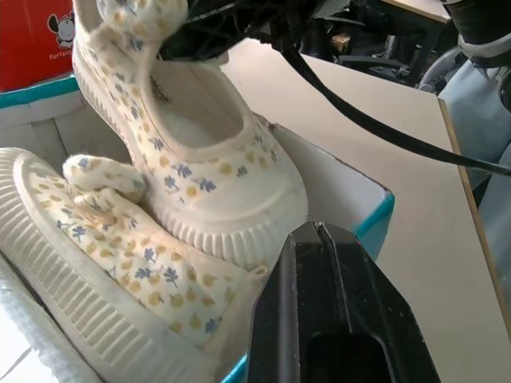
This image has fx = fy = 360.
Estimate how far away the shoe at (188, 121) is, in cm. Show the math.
Physical size: about 6.1 cm
Edges: (133, 159), (236, 90)
Apparent size = sqrt((236 - 133)^2 + (159 - 90)^2) = 124 px
Depth = focal length * physical size / apparent size = 360 * 6.1 / 124 = 17.7 cm
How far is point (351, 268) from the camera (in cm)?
6.9
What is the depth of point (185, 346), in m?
0.14
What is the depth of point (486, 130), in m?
0.75
